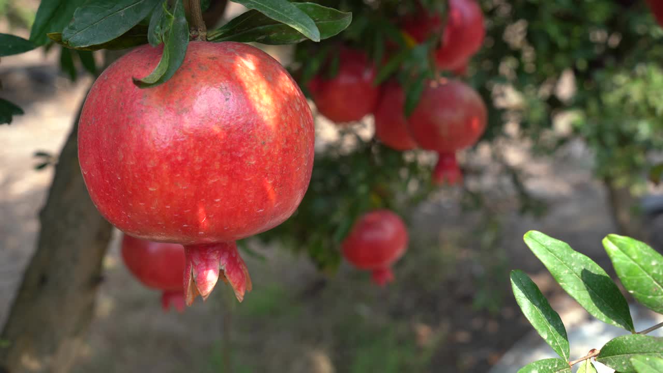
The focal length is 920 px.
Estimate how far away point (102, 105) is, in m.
0.372
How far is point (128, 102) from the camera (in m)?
0.364
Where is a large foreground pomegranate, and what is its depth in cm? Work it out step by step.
Position in the image: (198, 155)
Edges: (88, 95), (297, 204)
Size in the image = √((297 − 88)² + (204 − 95)²) = 236 px
Physical size ≈ 9.5 cm
Distance from the camera = focal length × physical size / size in the image = 920 × 9.5 / 236 = 37.0 cm
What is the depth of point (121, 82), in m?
0.370
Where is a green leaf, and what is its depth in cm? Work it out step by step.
Position in the image: (581, 280)
Edges: (528, 231), (633, 328)
Size in the image = √((633 − 528)² + (328 − 231)²) = 143 px
Physical size ≈ 5.9 cm
Distance from the camera = focal length × physical size / size in the image = 920 × 5.9 / 143 = 38.0 cm
